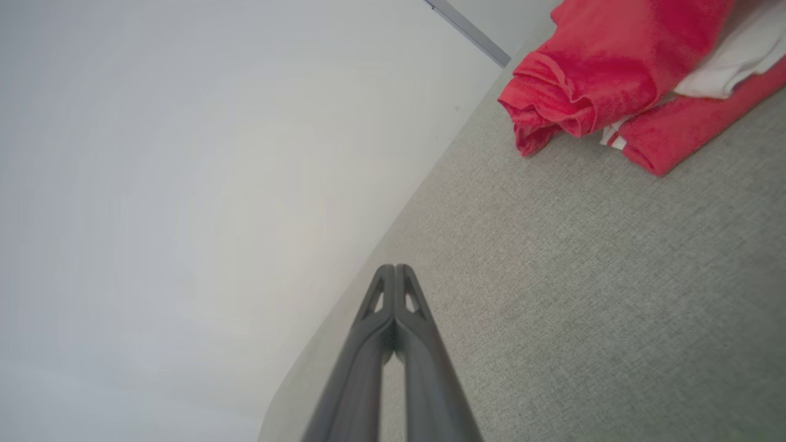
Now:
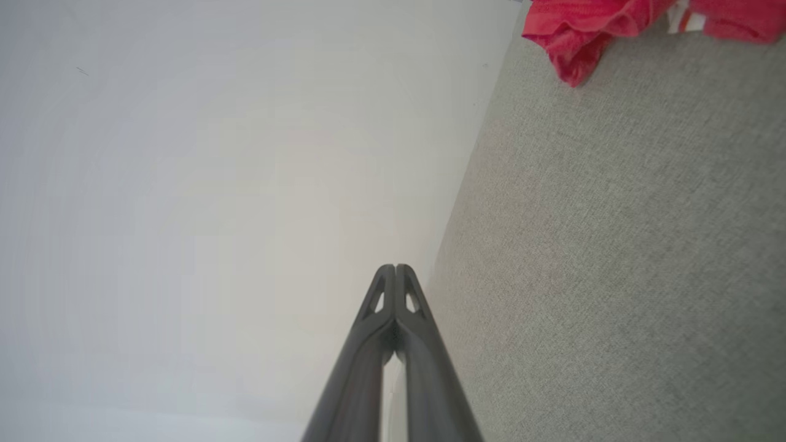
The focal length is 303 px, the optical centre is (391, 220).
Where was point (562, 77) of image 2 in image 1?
[518, 146]
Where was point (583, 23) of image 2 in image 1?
[545, 111]
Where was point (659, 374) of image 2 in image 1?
[525, 393]
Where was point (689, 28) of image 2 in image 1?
[614, 145]
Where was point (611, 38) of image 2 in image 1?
[561, 130]
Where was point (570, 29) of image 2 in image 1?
[535, 111]
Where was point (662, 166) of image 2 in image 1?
[567, 238]
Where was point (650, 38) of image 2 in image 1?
[587, 141]
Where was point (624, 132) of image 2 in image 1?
[549, 204]
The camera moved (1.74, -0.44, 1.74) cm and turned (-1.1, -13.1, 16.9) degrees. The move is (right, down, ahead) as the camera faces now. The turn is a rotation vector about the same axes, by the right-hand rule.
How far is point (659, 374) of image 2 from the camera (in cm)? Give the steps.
Same point in image 1: (525, 393)
Lens distortion: too large to triangulate
Estimated depth ≈ 12.5 cm
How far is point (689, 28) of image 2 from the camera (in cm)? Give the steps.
Same point in image 1: (614, 145)
Lens distortion: too large to triangulate
Estimated depth ≈ 12.6 cm
